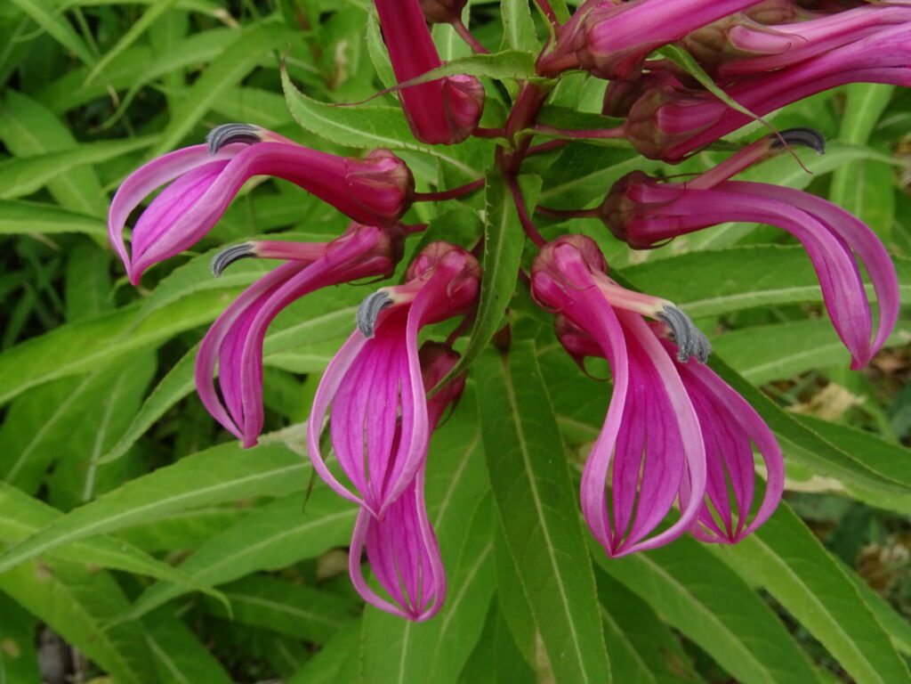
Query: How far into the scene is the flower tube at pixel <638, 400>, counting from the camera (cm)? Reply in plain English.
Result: The flower tube at pixel <638, 400> is at a depth of 14.8 cm.
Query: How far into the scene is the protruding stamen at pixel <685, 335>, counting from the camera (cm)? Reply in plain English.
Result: The protruding stamen at pixel <685, 335> is at a depth of 14.7 cm.
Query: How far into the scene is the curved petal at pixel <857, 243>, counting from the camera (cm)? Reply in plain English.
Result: The curved petal at pixel <857, 243> is at a depth of 16.0 cm.
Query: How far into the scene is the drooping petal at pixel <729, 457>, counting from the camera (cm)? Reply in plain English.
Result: The drooping petal at pixel <729, 457> is at a depth of 15.6 cm.
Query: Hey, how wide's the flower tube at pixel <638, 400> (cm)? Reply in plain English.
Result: The flower tube at pixel <638, 400> is roughly 1.3 cm across.
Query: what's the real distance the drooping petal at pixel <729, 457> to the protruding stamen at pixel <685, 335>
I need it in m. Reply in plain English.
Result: The estimated distance from the protruding stamen at pixel <685, 335> to the drooping petal at pixel <729, 457> is 0.019 m.
